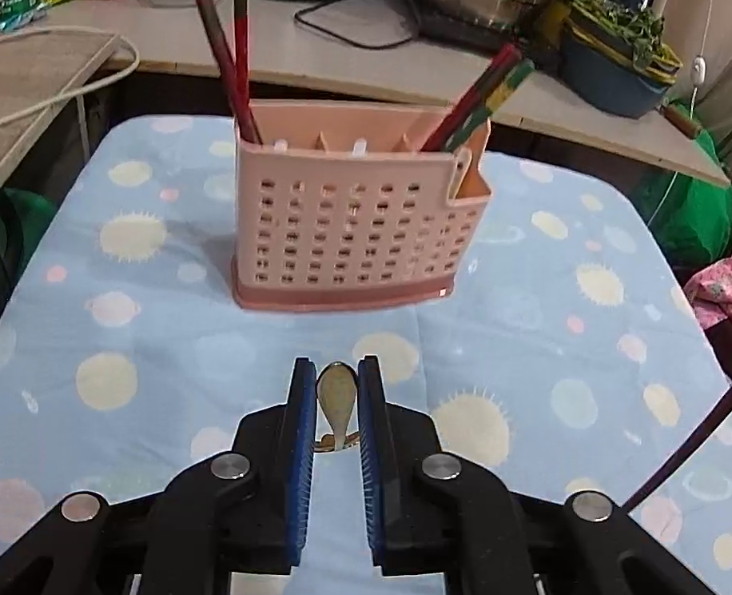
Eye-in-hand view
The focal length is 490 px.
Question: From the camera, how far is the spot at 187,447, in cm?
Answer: 28.8 centimetres

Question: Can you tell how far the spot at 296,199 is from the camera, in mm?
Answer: 303 millimetres

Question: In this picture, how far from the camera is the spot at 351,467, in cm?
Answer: 30.5 centimetres

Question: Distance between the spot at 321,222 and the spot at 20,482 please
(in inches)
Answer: 10.4 inches

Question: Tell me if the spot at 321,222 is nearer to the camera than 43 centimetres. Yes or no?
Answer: yes

